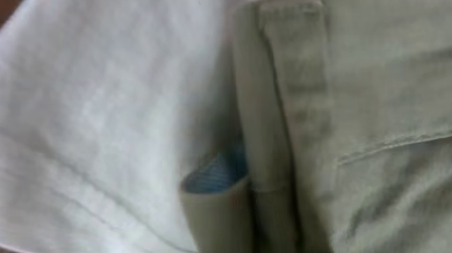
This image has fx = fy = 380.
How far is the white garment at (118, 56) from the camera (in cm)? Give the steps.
True size: about 5.2 cm
Endpoints: (24, 0), (238, 128)
Size in the image = sqrt((238 - 24)^2 + (128 - 0)^2) = 249 px
Depth = focal length * true size / size in the image = 380 * 5.2 / 249 = 7.9 cm
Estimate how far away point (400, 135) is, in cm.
9.5
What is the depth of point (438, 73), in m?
0.094
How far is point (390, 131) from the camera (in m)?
0.094
